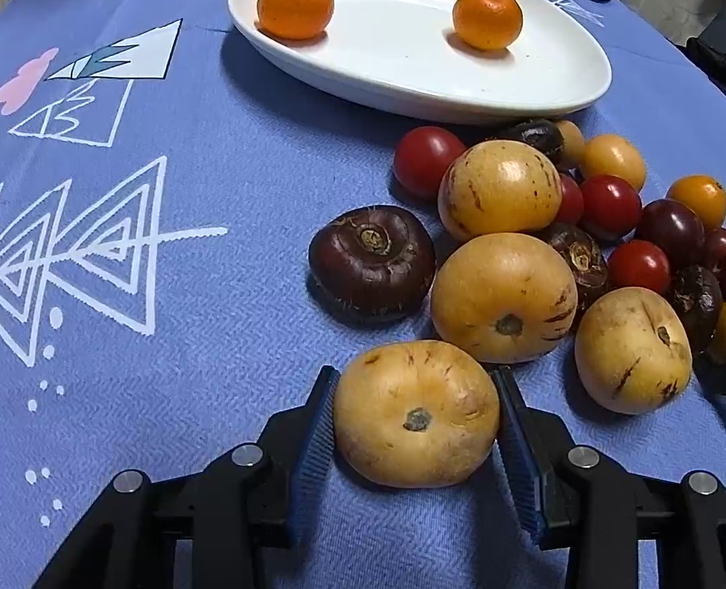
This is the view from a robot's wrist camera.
Q1. What depth does the camera see the spot at (437, 27) at, in millimeters?
A1. 248 mm

Q2. Which is closer to where the photo was taken from, the spot at (427, 565) or the spot at (552, 180)?
A2. the spot at (427, 565)

Q3. Is the spot at (562, 393) out past 300 mm from the camera? Write 1 for yes and 0 for no.
A3. 0

Q4. Straight-line distance, the spot at (290, 483) to the spot at (161, 354), in millimeters?
A4. 74 mm

Q5. From where the camera is, is the spot at (398, 505) the more distant one compared to the spot at (290, 483)? Write 1 for yes and 0 for no.
A5. 1

Q6. From the camera, how far is the spot at (161, 354), in millimeters?
A6. 127 mm

